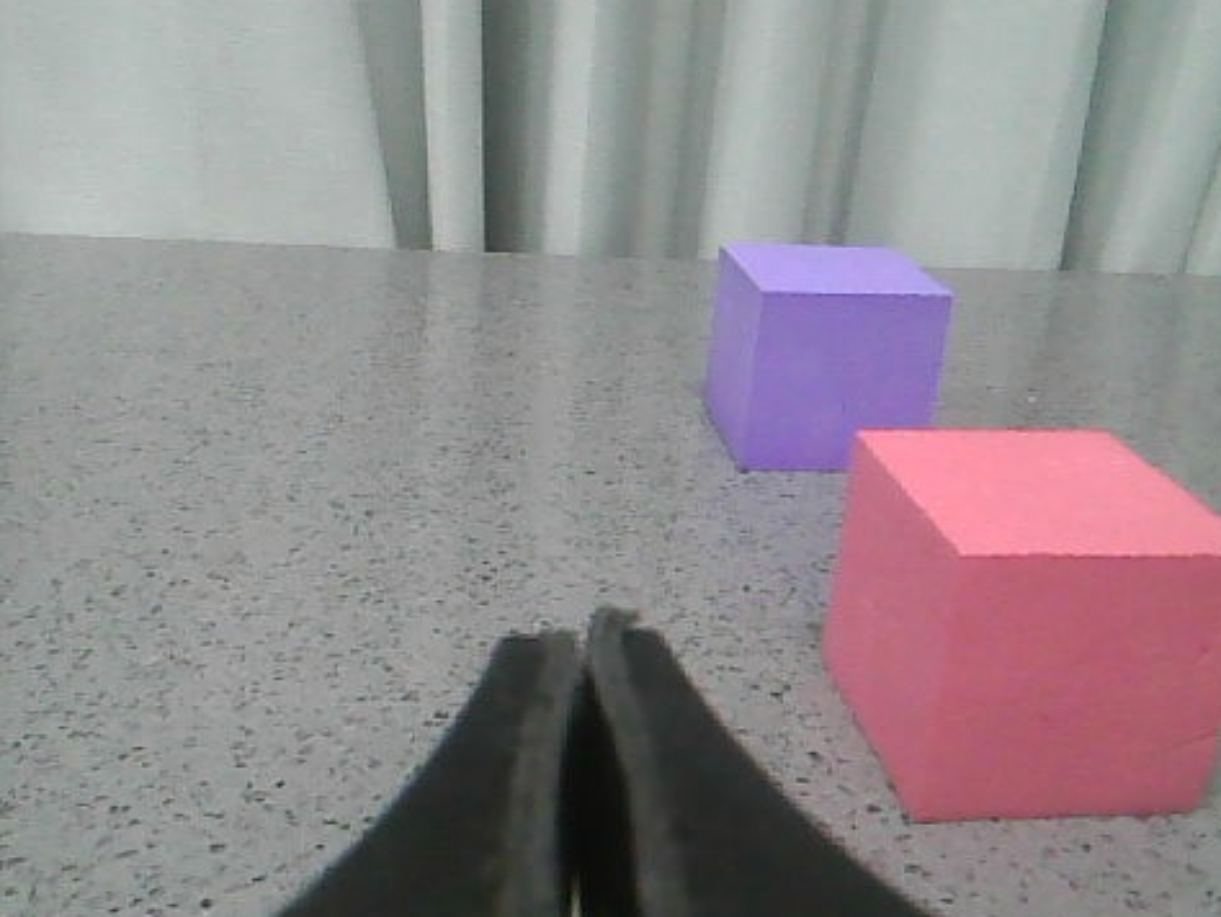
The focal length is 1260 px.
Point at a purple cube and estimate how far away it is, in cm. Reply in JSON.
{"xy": [828, 336], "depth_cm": 38.8}
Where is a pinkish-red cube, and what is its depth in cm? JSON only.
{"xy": [1041, 614], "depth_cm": 23.4}
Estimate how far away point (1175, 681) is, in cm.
24.3
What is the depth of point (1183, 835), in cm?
24.9
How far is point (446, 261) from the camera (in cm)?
62.0
